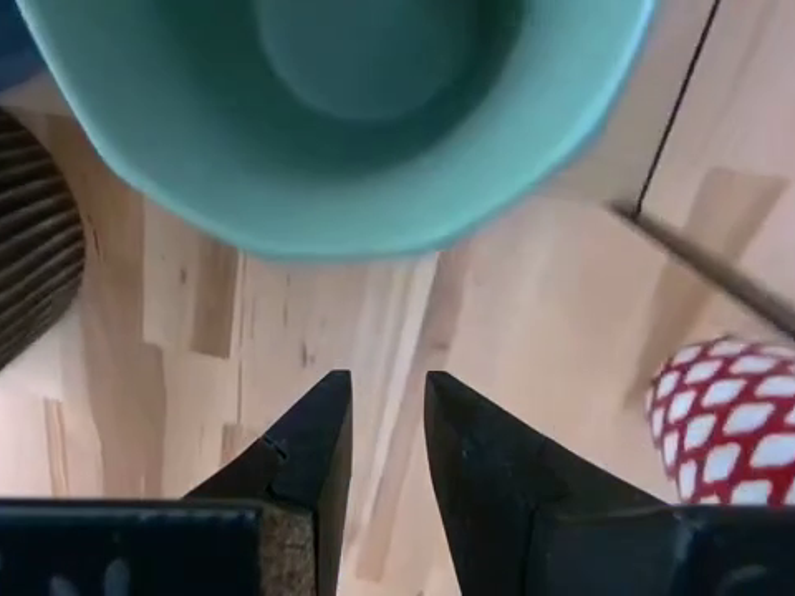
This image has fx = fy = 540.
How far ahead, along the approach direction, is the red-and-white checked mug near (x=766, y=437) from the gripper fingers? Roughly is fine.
The red-and-white checked mug near (x=766, y=437) is 5 cm ahead.
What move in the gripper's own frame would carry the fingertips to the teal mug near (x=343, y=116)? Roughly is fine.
1 cm left, 5 cm up and 8 cm forward, relative to the hand.
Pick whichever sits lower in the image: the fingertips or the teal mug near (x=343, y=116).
The fingertips are lower in the image.
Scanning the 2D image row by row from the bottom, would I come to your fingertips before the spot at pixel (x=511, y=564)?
No.
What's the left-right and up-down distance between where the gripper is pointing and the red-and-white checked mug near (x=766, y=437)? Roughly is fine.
It needs 13 cm right and 5 cm down.
